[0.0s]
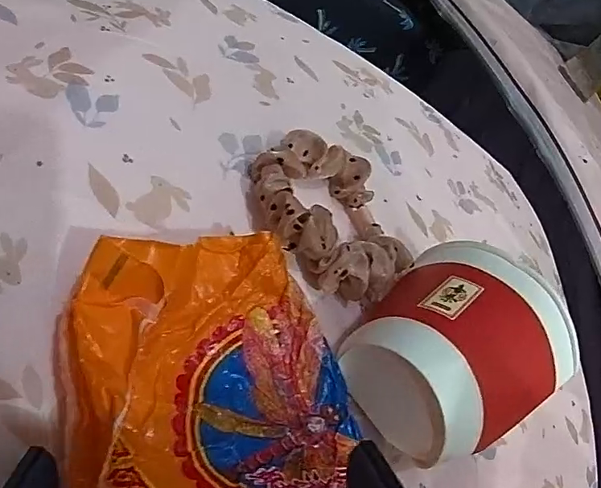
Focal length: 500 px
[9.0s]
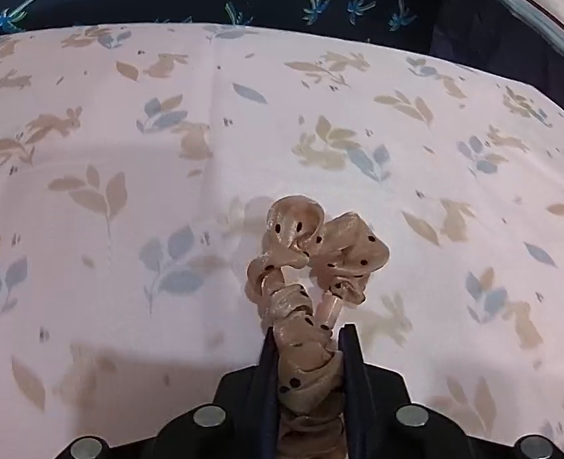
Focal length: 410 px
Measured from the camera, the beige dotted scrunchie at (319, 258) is 13.2 centimetres away.
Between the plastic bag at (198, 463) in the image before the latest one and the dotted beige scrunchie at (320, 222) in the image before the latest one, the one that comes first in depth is the plastic bag.
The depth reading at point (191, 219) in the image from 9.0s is 15.3 centimetres.
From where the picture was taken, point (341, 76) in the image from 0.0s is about 29.4 centimetres away.
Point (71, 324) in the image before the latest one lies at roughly 11.3 centimetres from the camera.
